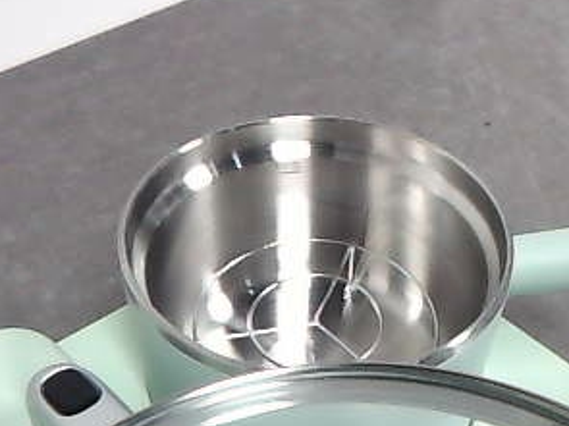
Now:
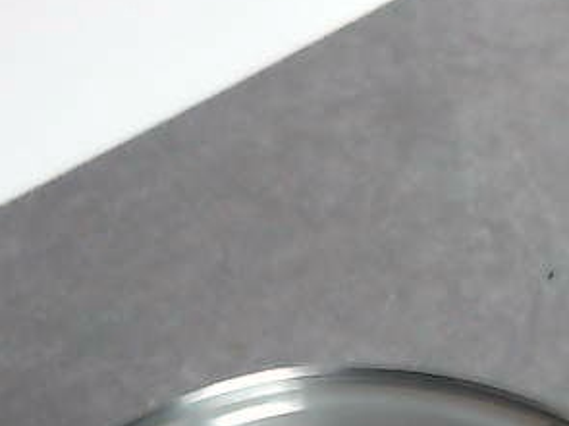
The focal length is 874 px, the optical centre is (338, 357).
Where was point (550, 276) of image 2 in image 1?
[486, 124]
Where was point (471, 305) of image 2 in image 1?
[428, 137]
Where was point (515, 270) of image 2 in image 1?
[463, 118]
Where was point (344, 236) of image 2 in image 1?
[345, 83]
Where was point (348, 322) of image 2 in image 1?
hidden
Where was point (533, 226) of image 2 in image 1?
[482, 91]
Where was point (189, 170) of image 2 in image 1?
[236, 25]
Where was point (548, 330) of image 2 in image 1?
[477, 157]
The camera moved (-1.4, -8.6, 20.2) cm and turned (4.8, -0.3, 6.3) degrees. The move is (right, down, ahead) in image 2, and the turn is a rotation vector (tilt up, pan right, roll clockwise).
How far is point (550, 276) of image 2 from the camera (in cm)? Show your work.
Match in image 1: (486, 124)
Lens distortion: small
With the camera's turn undone = (486, 124) rotated by (-4.8, 0.3, -6.3) degrees = (466, 186)
Shift in y = 186 - 276 = -90 px
Pixels from centre = 186 - 357 = -171 px
Depth = (focal length * move down - pixels from centre * move ahead) / shift = (874 * (-8.6) - (-171) * 20.2) / (-90) = (-7516.4 - (-3454.2)) / (-90) = -4062.2 / (-90) = 45.1 cm
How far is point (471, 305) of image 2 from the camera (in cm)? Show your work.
Match in image 1: (428, 137)
Lens distortion: small
With the camera's turn undone = (428, 137) rotated by (-4.8, 0.3, -6.3) degrees = (411, 205)
Shift in y = 205 - 305 = -100 px
Pixels from centre = 205 - 357 = -152 px
Depth = (focal length * move down - pixels from centre * move ahead) / shift = (874 * (-8.6) - (-152) * 20.2) / (-100) = (-7516.4 - (-3070.4)) / (-100) = -4446 / (-100) = 44.5 cm
